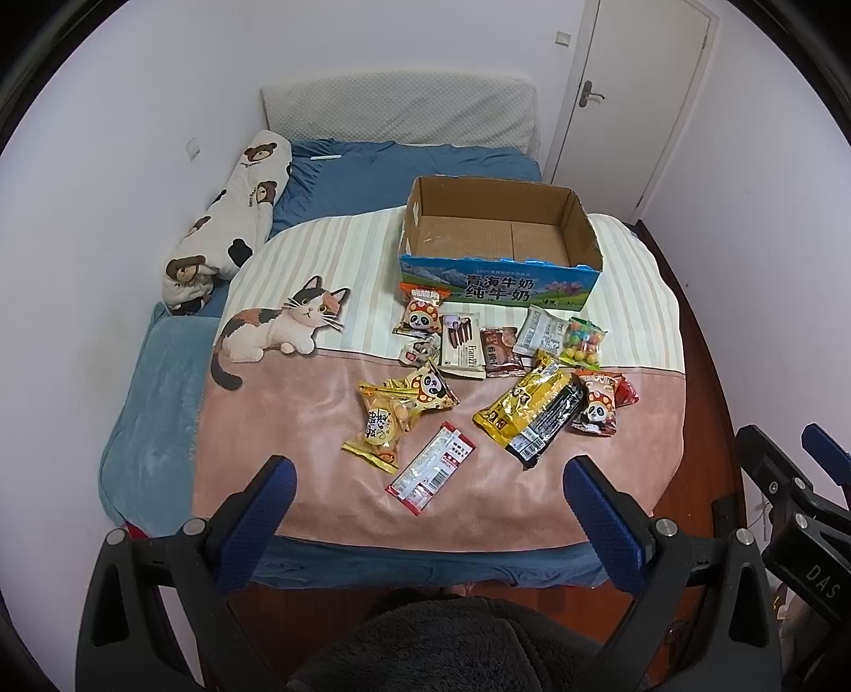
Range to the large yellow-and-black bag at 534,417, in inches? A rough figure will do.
20 in or so.
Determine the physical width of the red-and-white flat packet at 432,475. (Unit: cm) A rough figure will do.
Around 6 cm across.
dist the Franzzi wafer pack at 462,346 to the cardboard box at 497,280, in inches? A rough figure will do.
Close to 5 in.
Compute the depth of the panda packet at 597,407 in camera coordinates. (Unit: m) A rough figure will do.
It's roughly 0.49 m from the lens.
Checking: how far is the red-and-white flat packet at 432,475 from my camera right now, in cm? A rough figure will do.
That's 48 cm.
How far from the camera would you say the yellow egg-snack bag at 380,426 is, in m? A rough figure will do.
Close to 0.48 m.
